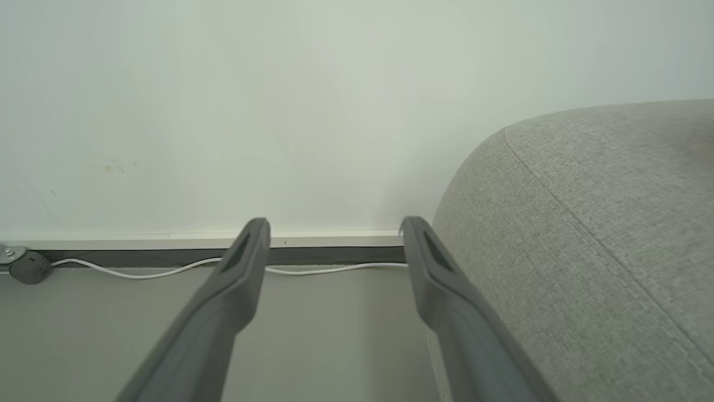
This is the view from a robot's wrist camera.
Checking the surface at (141, 157) against the surface at (607, 36), the farther from the camera turns out to be the surface at (141, 157).
Of the surface at (449, 70) and the surface at (89, 295), the camera is farther from the surface at (89, 295).
From the viewpoint of this photo, the plain pale wall at (296, 77) is 383 mm away.
The range from the camera to the surface at (645, 188) is 169 mm.
Looking at the surface at (342, 214) and the surface at (362, 341), the one further back is the surface at (342, 214).
The plain pale wall at (296, 77) lies at a distance from the surface at (362, 341) of about 330 mm.
